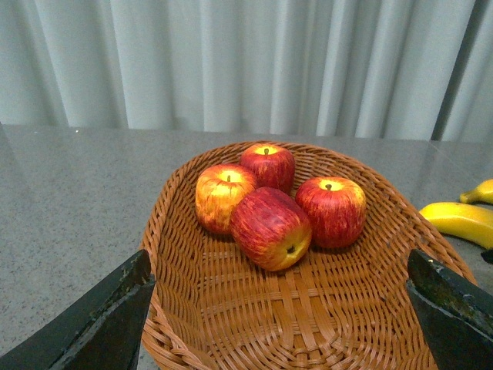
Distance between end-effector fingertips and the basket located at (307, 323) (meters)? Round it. Something like 0.17 m.
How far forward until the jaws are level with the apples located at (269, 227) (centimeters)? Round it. About 13 cm.
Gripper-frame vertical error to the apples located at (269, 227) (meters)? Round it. Go 0.08 m down.
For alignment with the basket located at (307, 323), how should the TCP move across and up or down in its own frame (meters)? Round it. Shift 0.04 m right and 0.14 m down.
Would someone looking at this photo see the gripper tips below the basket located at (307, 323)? No.
